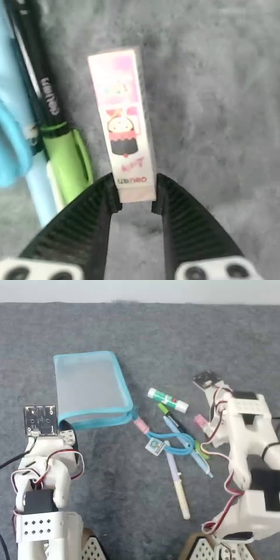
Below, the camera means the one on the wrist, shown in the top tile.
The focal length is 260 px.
Prompt: Work out how far the eraser at (121, 122) is from the camera's viewpoint. Answer in cm. Leave out the unit.
Response: 10.1

Prompt: How far off is the pens at (63, 160) from whoever took this picture? Answer in cm. Leave out the unit.
Response: 11.9

Prompt: Of the two, the point at (252, 73) and the point at (265, 267), which one is farther back?
Response: point at (265, 267)

Prompt: Not the pixel distance, the real one: how far is the eraser at (121, 122) from the pens at (63, 160)? Answer in cm. Leave out the unit.
Response: 3.6

Prompt: Does the point at (258, 38) fall at a range of less than 6.3 cm from the camera? Reply YES or NO.
Response: NO

